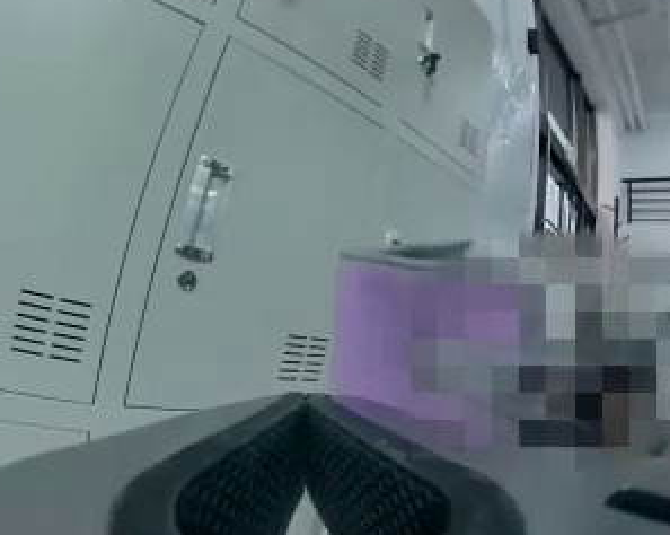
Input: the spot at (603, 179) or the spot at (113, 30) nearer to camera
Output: Pretty sure it's the spot at (113, 30).
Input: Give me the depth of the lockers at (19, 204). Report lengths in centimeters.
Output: It's roughly 22.0 centimeters from the lens.
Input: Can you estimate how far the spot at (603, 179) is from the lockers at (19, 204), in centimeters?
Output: Roughly 671.9 centimeters in a straight line.
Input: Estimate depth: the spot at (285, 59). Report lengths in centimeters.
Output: It's 37.1 centimeters away.
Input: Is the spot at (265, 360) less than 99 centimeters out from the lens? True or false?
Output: True
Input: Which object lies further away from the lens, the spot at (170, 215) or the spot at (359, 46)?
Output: The spot at (359, 46) is deeper.
